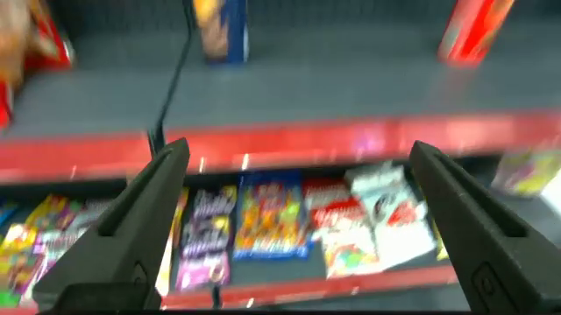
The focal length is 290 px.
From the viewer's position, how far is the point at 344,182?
75.9cm

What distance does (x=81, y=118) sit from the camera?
318mm

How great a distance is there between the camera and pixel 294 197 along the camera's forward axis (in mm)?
703

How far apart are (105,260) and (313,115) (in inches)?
10.64

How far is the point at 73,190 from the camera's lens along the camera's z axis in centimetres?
74.3

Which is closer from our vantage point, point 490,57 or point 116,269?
point 116,269

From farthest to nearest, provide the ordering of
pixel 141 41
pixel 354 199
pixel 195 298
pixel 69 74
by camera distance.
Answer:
pixel 354 199
pixel 195 298
pixel 141 41
pixel 69 74

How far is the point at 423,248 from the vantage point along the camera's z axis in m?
0.638

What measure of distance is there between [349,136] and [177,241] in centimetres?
48.8

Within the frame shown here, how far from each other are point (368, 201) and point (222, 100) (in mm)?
466

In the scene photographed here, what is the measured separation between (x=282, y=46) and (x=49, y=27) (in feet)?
1.129

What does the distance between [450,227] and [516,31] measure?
621 millimetres

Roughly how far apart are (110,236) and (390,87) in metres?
0.362

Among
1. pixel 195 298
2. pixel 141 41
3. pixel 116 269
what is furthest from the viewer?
pixel 195 298

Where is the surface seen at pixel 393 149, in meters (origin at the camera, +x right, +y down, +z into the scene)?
(0.128, -0.017, 0.325)

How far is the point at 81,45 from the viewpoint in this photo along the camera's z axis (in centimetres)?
47.1

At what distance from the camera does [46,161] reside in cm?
30.3

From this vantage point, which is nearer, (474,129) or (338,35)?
(474,129)

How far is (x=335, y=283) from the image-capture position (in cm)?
59.9

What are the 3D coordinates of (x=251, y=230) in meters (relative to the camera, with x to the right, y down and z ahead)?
(-0.063, 0.147, 0.634)

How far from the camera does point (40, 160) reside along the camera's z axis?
30.2 centimetres

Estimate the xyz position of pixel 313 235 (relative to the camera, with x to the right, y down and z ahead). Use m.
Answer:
(0.076, 0.163, 0.652)

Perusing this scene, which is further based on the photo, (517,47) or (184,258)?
(184,258)
